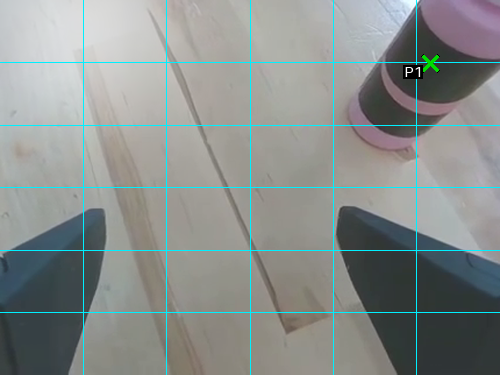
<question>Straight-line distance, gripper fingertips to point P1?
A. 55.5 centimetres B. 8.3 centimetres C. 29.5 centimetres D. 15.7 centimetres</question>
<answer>B</answer>
